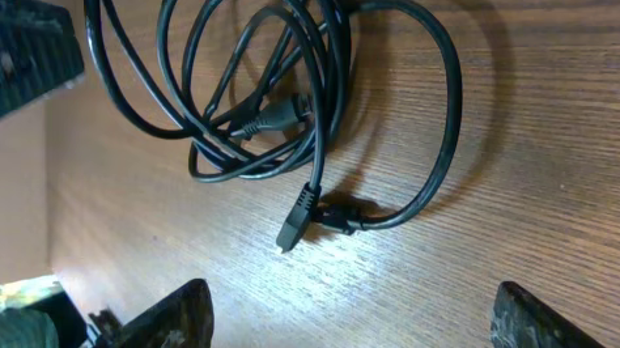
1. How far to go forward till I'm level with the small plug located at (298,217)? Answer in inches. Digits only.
4.8
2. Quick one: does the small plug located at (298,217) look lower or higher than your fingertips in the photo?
higher
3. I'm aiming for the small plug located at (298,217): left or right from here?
left
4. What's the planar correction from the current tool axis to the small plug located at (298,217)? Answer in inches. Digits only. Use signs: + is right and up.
-1.1, -2.1
